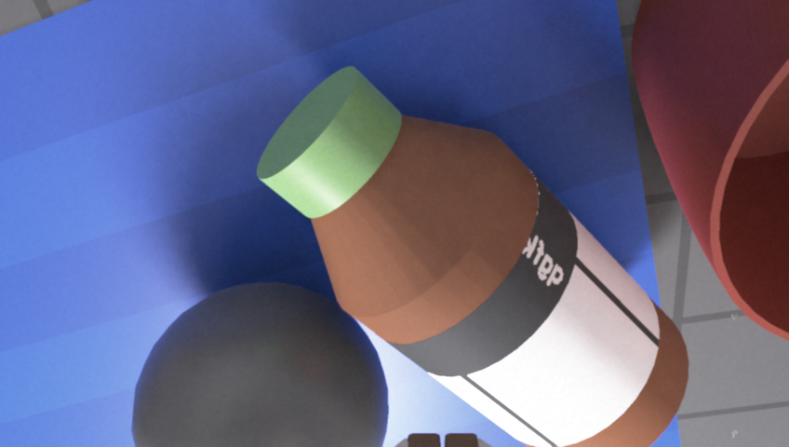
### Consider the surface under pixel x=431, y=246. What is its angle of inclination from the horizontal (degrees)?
Approximately 35 deg

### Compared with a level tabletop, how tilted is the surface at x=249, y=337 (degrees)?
Approximately 77 deg

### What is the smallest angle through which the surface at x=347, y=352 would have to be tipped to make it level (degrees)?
Approximately 88 deg

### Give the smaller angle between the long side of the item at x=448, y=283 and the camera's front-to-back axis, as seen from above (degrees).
Approximately 42 deg

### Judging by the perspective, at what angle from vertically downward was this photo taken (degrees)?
Approximately 36 deg

